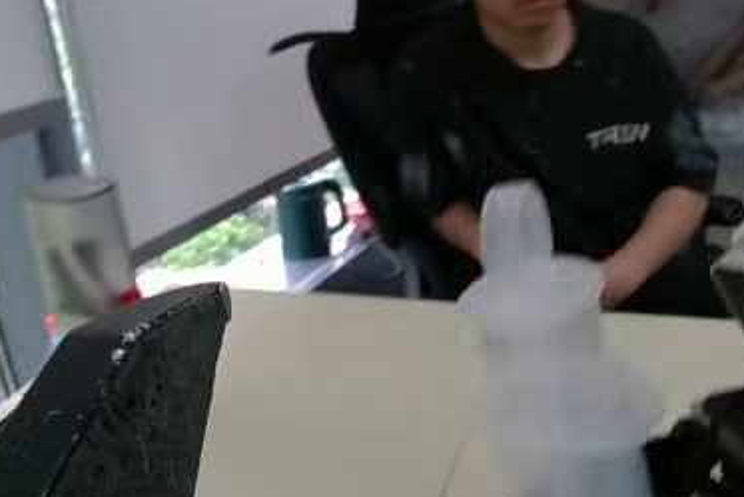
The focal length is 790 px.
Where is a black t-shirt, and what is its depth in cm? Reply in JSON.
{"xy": [603, 128], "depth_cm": 103.9}
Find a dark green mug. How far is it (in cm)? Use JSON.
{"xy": [300, 208], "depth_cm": 146.2}
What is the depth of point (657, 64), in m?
1.086
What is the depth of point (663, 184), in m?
1.075
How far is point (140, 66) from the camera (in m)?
1.005
